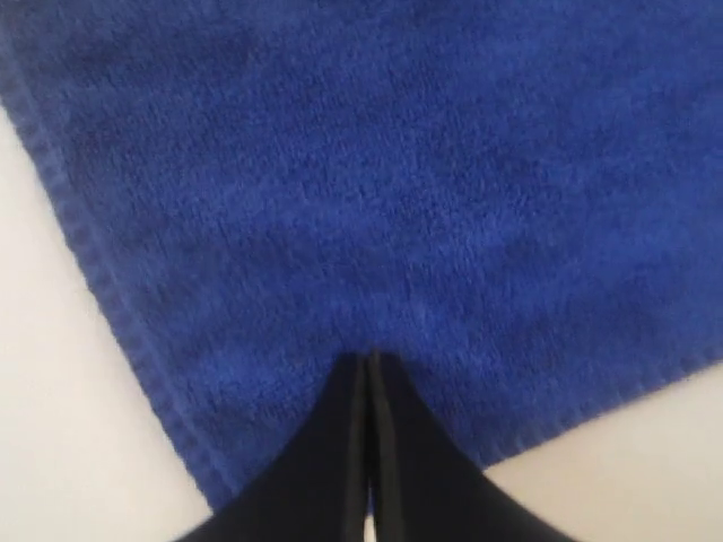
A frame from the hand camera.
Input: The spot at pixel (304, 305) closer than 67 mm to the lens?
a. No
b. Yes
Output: a
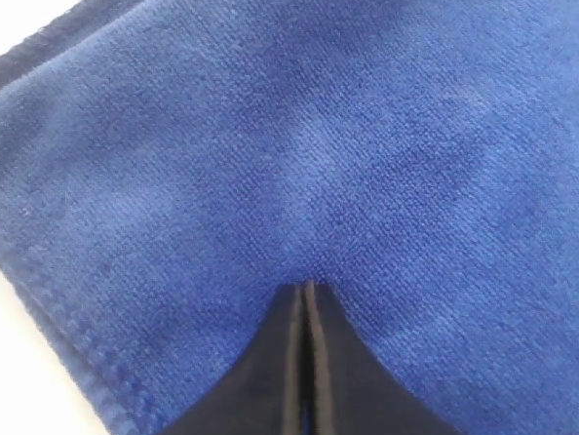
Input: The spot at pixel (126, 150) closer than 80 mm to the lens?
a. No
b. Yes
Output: a
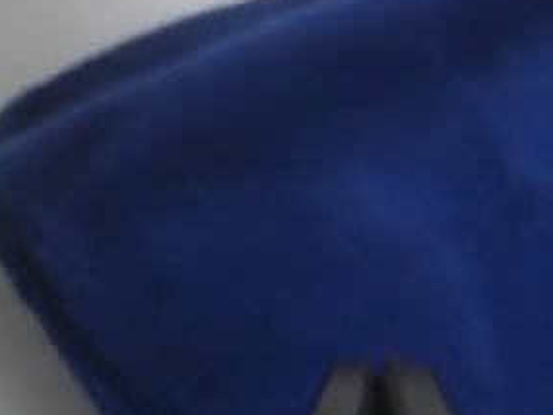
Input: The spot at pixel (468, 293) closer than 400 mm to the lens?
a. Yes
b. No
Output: a
